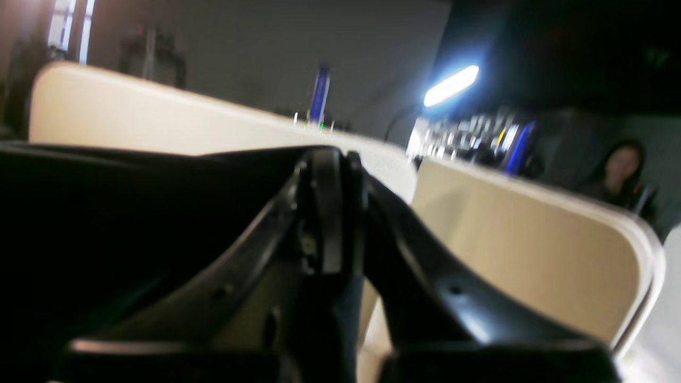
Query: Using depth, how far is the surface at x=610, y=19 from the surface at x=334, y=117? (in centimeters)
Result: They're about 214.9 cm apart.
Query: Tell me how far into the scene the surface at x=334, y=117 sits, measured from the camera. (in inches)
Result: It's about 80.3 in away.
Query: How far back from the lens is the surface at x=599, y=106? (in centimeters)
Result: Maybe 224.0 cm.
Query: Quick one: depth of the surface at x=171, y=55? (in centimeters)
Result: About 185.3 cm from the camera.
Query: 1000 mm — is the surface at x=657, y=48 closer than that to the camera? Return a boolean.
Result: false
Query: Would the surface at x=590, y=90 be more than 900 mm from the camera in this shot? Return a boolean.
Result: true
